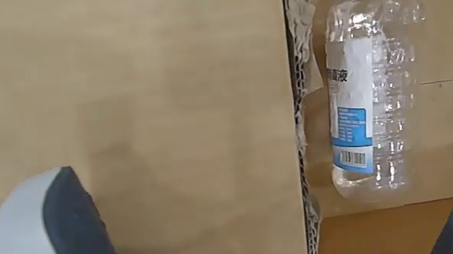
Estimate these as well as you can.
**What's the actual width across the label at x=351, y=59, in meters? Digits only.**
0.03

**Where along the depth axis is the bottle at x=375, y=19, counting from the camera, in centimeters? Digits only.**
24

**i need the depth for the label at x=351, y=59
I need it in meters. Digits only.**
0.24

